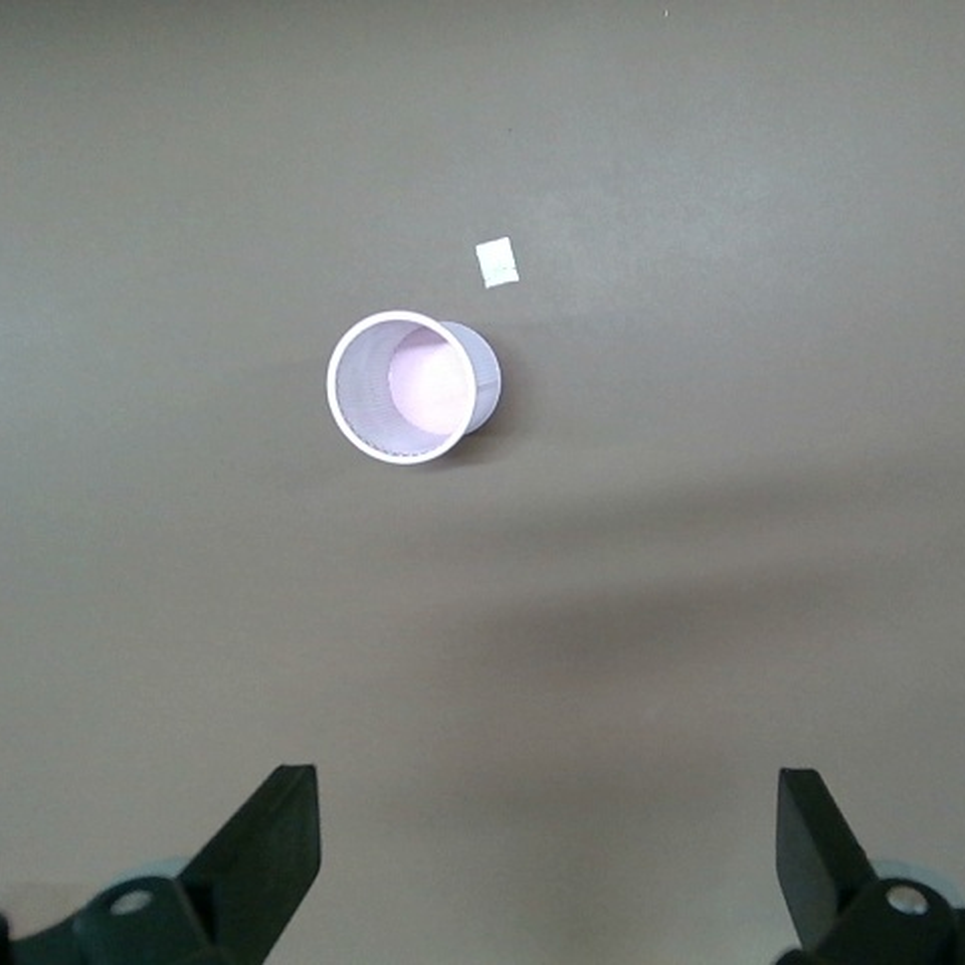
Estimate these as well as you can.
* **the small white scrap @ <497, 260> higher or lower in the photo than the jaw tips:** Higher
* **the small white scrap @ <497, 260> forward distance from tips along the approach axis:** 0.394 metres
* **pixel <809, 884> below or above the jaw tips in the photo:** Below
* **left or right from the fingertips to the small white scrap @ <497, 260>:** Left
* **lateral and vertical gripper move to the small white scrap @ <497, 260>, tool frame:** 0.061 metres to the left, then 0.189 metres up
